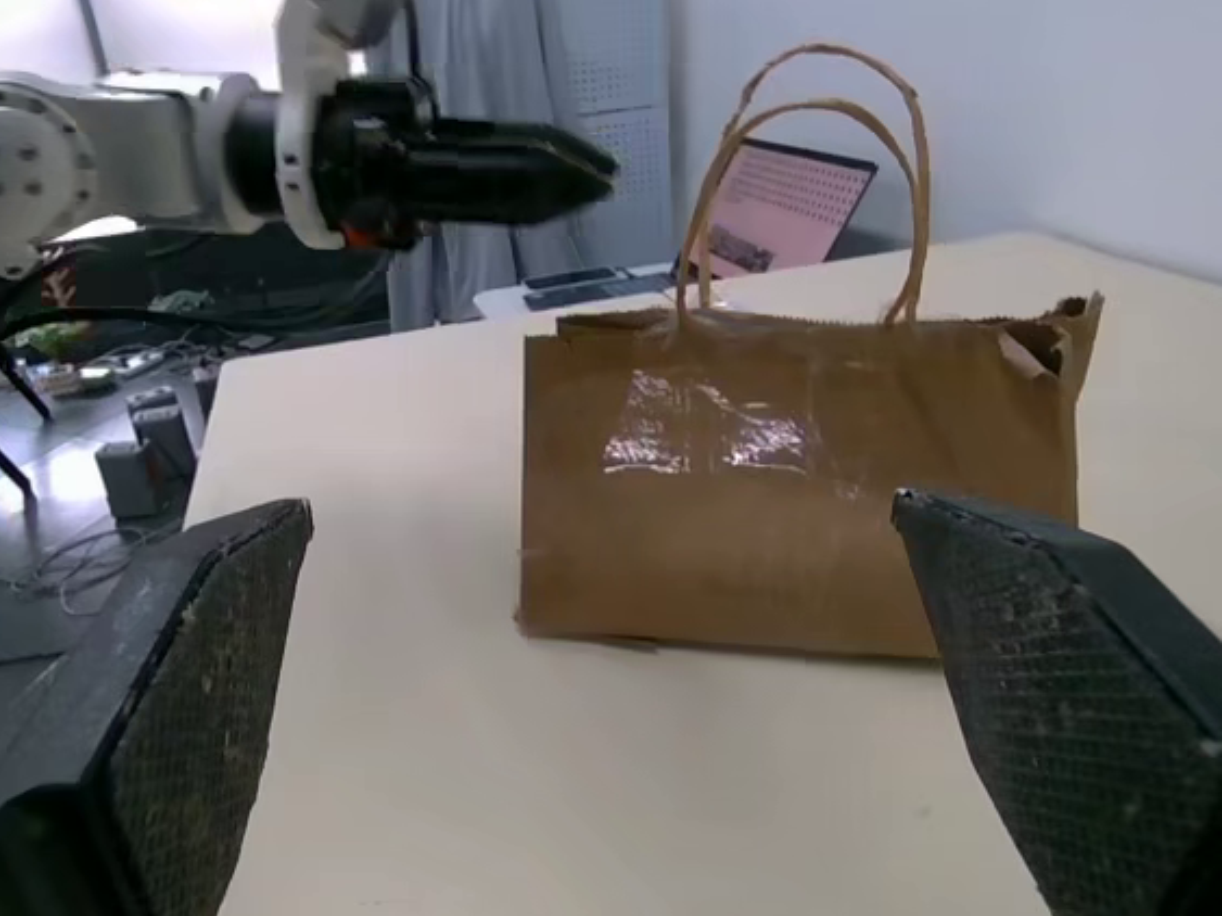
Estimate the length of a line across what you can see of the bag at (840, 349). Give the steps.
Real size ≈ 18.9 cm
Edge pixels: (559, 331), (1086, 365)
Apparent size = √((1086 - 559)² + (365 - 331)²) = 528 px
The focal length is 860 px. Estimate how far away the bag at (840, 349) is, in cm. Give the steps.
Distance = focal length × real size / apparent size = 860 × 18.9 / 528 = 30.8 cm
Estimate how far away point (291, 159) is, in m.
0.33
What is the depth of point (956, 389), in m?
0.31
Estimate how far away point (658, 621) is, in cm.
34.5
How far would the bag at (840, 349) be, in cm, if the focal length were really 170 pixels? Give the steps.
Distance = focal length × real size / apparent size = 170 × 18.9 / 528 = 6.1 cm
